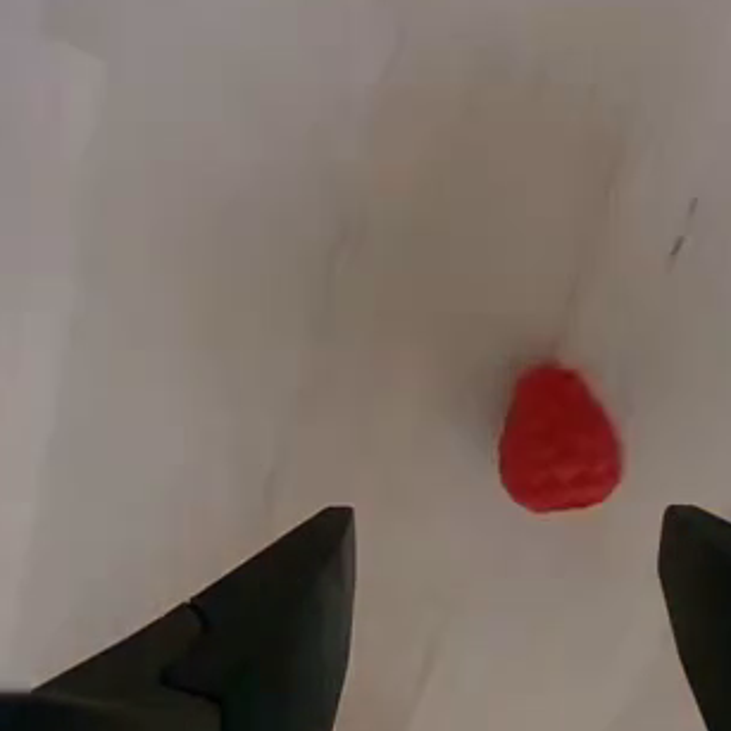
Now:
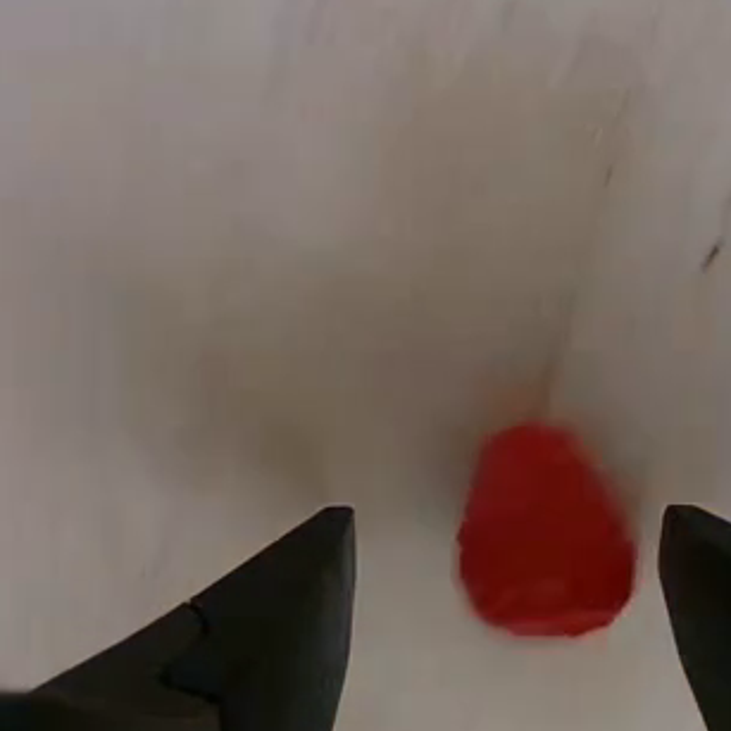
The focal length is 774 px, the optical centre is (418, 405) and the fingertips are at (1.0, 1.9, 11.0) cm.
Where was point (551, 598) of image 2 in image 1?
[563, 480]
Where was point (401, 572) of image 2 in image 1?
[452, 471]
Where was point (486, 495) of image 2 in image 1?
[516, 417]
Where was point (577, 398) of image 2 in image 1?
[581, 345]
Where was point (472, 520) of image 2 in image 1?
[507, 434]
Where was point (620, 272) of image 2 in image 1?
[612, 258]
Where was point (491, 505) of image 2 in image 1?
[520, 424]
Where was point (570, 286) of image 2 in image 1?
[577, 268]
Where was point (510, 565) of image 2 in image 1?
[535, 463]
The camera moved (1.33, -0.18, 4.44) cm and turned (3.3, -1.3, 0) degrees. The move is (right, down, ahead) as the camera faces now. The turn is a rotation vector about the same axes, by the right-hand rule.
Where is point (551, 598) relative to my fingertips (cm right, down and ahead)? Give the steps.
Same point in image 1: (563, 480)
Lens distortion: small
Without the rotation = (563, 480) rotated by (-3.3, 1.3, 0) degrees = (582, 526)
Disparity in y = 526 - 598 = -72 px
Pixels from centre = 526 - 405 = 121 px
Depth = (focal length * move down - pixels from centre * move ahead) / disparity = (774 * (-0.18) - 121 * 4.44) / (-72) = (-139.32 - 537.24) / (-72) = -676.56 / (-72) = 9.4 cm
Right of the camera = (x - centre x) * depth / focal length = (551 - 418) * 9.4 / 774 = 1.6 cm
Down from the camera = (y - centre y) * depth / focal length = (598 - 405) * 9.4 / 774 = 2.3 cm
Offset = (right, down, depth) - fingertips = (1.6, 2.3, 9.4) - (1.0, 1.9, 11.0) = (0.6, 0.4, -1.6) cm
Between the fingers? yes
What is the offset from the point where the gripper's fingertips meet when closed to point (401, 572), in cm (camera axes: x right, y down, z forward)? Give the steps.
Same point in image 1: (452, 471)
Lens distortion: small
Without the rotation = (452, 471) rotated by (-3.3, 1.3, 0) degrees = (470, 516)
Disparity in x = 470 - 401 = 69 px
Pixels from centre = 470 - 418 = 52 px
Depth = (focal length * move right - pixels from centre * move ahead) / disparity = (774 * 1.33 - 52 * 4.44) / 69 = (1029.42 - 230.88) / 69 = 798.54 / 69 = 11.6 cm
Right of the camera = (x - centre x) * depth / focal length = (401 - 418) * 11.6 / 774 = -0.3 cm
Down from the camera = (y - centre y) * depth / focal length = (572 - 405) * 11.6 / 774 = 2.5 cm
Offset = (right, down, depth) - fingertips = (-0.3, 2.5, 11.6) - (1.0, 1.9, 11.0) = (-1.3, 0.6, 0.6) cm
Between the fingers? yes
